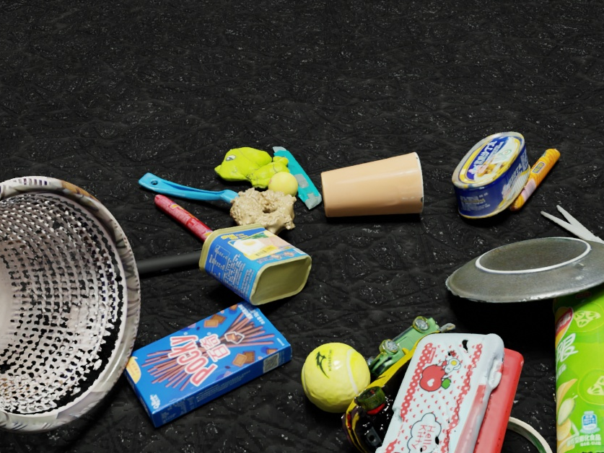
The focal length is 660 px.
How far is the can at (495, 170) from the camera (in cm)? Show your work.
Edge pixels: (491, 134), (490, 216)
Real size ≈ 10.6 cm
Apparent size = √((491 - 490)² + (216 - 134)²) = 82 px
Distance = focal length × real size / apparent size = 660 × 10.6 / 82 = 85.3 cm
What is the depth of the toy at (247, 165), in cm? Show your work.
Edge pixels: (224, 157), (288, 171)
Real size ≈ 9.3 cm
Apparent size = √((288 - 224)² + (171 - 157)²) = 66 px
Distance = focal length × real size / apparent size = 660 × 9.3 / 66 = 93.0 cm
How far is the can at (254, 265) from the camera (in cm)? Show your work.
Edge pixels: (208, 235), (300, 291)
Real size ≈ 12.2 cm
Apparent size = √((300 - 208)² + (291 - 235)²) = 108 px
Distance = focal length × real size / apparent size = 660 × 12.2 / 108 = 74.6 cm
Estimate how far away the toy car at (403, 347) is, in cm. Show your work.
Edge pixels: (369, 368), (434, 319)
Real size ≈ 8.1 cm
Apparent size = √((434 - 369)² + (368 - 319)²) = 81 px
Distance = focal length × real size / apparent size = 660 × 8.1 / 81 = 66.0 cm
